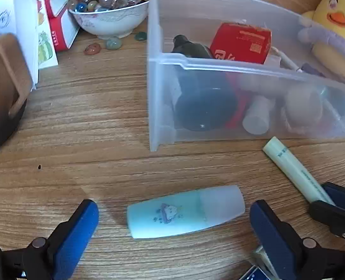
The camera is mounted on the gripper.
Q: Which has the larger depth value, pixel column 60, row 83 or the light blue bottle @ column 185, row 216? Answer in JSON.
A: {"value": "pixel column 60, row 83"}
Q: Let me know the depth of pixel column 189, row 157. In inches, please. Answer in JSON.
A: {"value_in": 5.5}
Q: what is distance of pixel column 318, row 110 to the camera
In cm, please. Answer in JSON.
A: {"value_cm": 11.9}
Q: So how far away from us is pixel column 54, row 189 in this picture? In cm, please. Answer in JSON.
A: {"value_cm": 11.8}
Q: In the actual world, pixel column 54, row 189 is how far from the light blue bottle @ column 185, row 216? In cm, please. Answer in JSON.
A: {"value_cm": 9.4}
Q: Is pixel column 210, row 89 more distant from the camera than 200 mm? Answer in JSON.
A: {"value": false}
